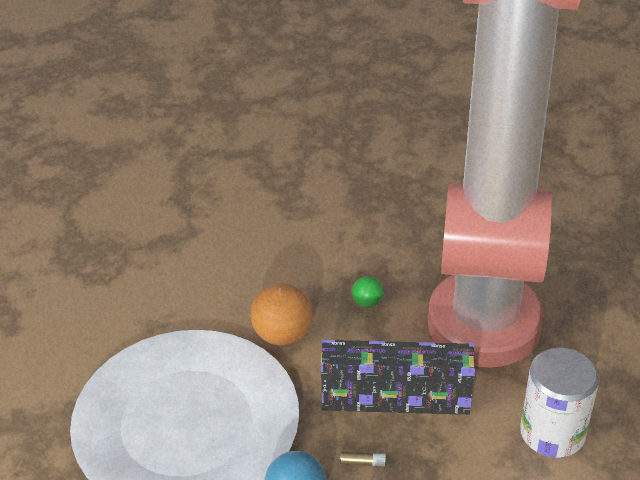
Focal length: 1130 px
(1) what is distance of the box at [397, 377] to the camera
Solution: That's 1.3 metres.
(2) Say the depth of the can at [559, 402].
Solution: The camera is 1.2 metres from the can at [559, 402].
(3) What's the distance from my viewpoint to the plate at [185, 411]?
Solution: 1.3 metres or so.
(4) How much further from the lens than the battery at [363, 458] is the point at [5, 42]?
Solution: Roughly 0.6 metres.
